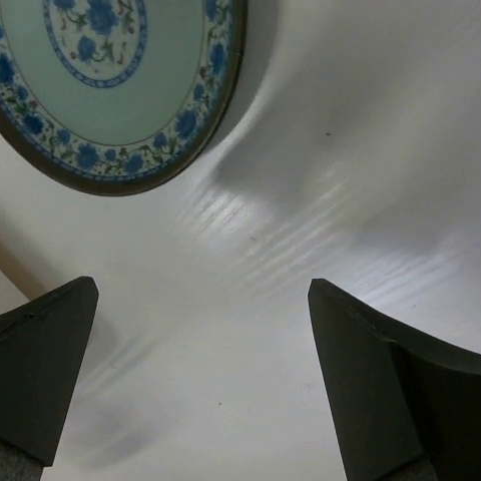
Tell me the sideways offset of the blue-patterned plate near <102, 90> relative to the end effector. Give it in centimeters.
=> For the blue-patterned plate near <102, 90>: 4.6 centimeters to the left.
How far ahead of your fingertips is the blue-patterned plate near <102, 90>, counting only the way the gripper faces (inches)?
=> Approx. 3.2 inches.
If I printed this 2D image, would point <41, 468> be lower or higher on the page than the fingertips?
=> Point <41, 468> is lower in the 2D image.
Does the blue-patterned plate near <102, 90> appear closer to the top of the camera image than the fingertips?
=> Yes.
